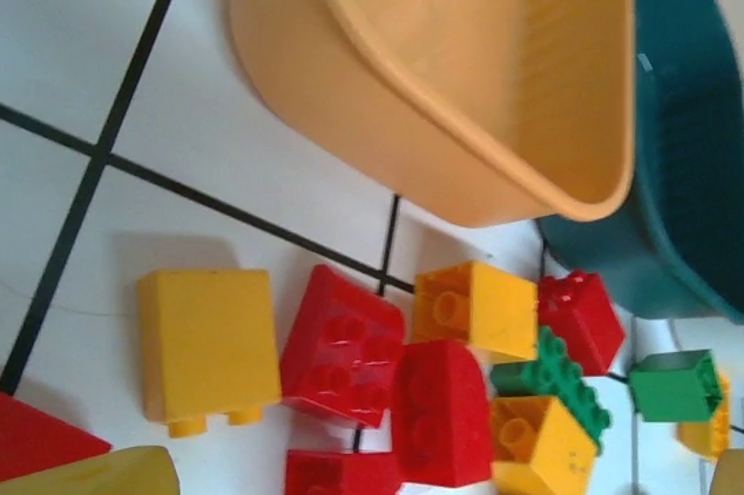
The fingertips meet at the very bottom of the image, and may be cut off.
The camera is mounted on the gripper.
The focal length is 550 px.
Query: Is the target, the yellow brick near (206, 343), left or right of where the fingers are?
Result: left
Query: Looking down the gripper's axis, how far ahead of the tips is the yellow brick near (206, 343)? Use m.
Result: 0.050 m
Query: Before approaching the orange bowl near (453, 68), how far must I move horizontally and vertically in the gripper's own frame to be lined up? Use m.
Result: 0.005 m to the right, 0.047 m up
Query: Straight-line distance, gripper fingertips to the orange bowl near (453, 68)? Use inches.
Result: 8.3 in
